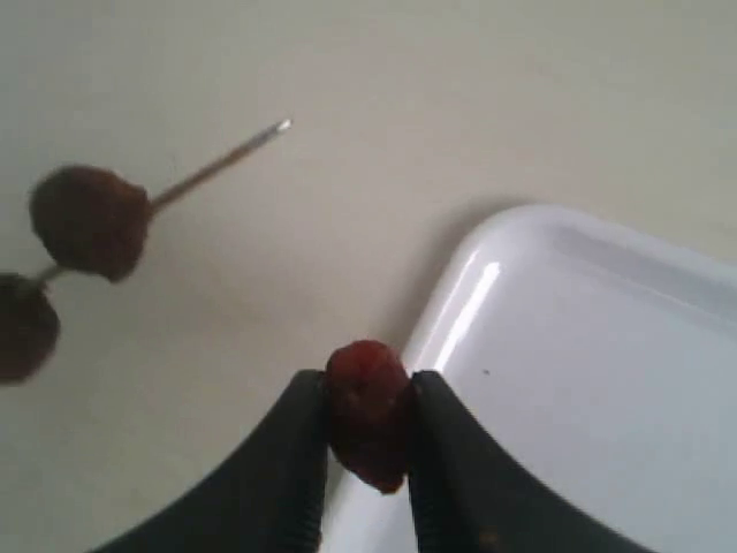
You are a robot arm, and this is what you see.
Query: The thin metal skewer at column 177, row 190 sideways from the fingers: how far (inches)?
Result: 3.7 in left.
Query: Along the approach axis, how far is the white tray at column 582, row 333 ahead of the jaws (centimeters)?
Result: Around 6.2 cm.
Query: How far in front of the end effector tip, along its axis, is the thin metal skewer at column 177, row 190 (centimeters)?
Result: Around 18.7 cm.
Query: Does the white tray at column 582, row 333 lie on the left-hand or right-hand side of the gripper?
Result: Right.
